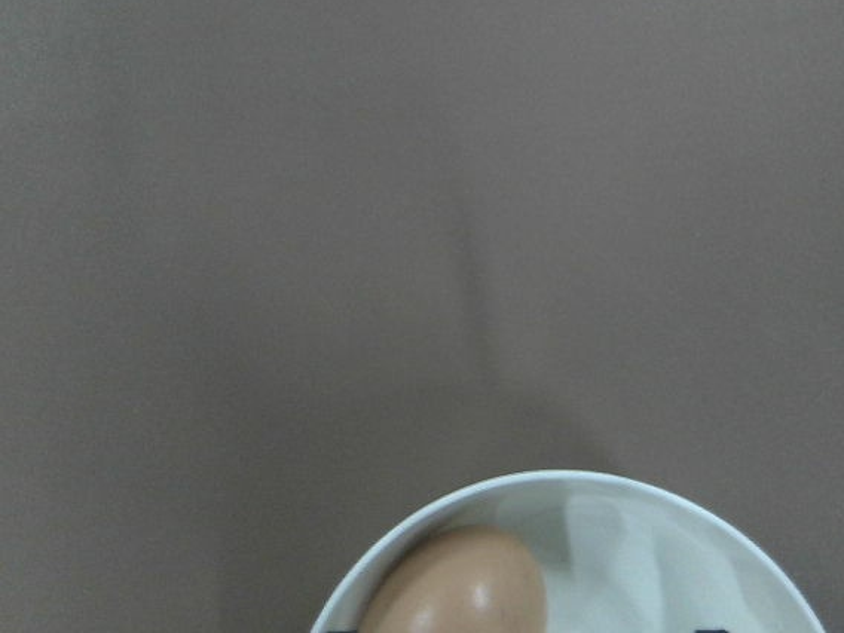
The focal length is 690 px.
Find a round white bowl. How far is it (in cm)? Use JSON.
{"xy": [632, 557], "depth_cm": 18.8}
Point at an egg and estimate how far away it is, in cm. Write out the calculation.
Pixel: (470, 580)
Opposite edges: (384, 579), (543, 579)
Span in pixels = 543 − 384 = 159 px
True span ≈ 4.0 cm
Depth = focal length × true span ÷ span in pixels = 690 × 4.0 ÷ 159 = 17.4 cm
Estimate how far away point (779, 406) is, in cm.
20.0
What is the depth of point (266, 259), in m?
0.208
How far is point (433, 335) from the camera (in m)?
0.204
